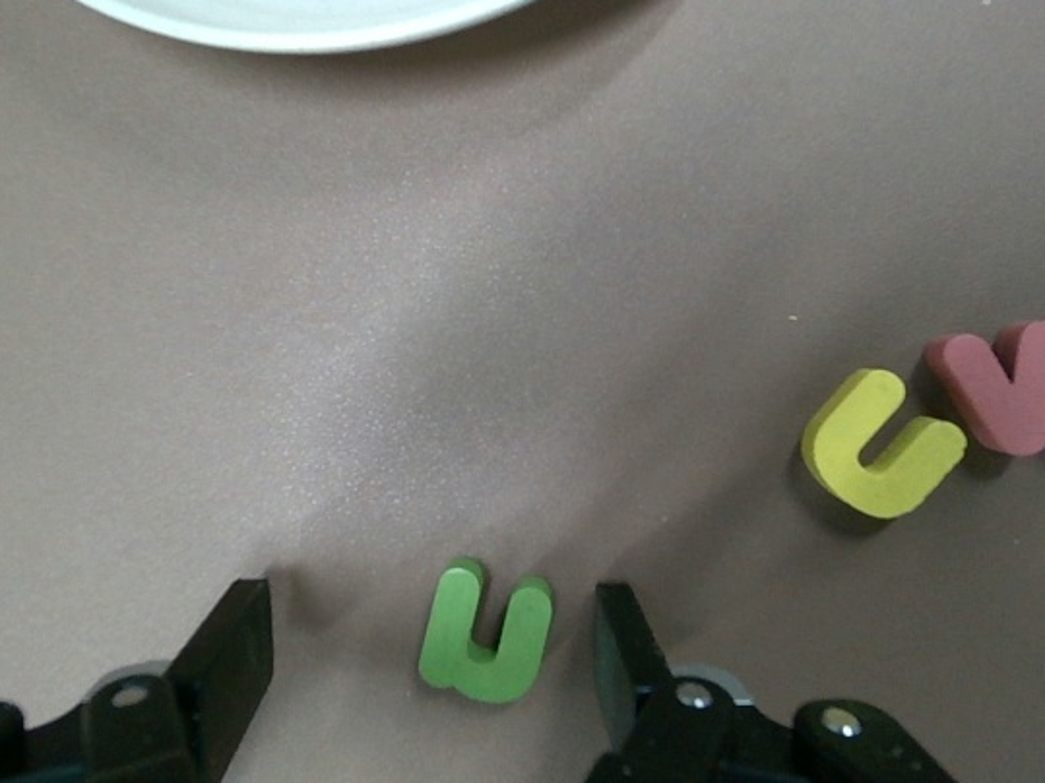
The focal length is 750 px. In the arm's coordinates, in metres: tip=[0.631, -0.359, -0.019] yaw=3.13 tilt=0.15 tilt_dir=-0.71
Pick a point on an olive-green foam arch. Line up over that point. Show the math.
Olive-green foam arch: at (499, 675)
Where the gripper would land: (429, 610)
Error right in the picture ~ 0.017 m
Error up in the picture ~ -0.006 m
Picture right, in the arm's axes = (cos(yaw), sin(yaw)) = (cos(3.13), sin(3.13)) = (-1.000, 0.012)
Picture up, in the arm's axes = (-sin(yaw), cos(yaw)) = (-0.012, -1.000)
Move = error right * picture right + error up * picture up = 0.017 * (-1.000, 0.012) + (-0.006) * (-0.012, -1.000) = (-0.017, 0.006) m
New position = tip + move = (0.631, -0.359) + (-0.017, 0.006) = (0.614, -0.353) m
Length of the move = sqrt((-0.017)**2 + 0.006**2) = 0.018 m
Lined up before the move (within 0.02 m)? 0.018 < 0.02, so yes
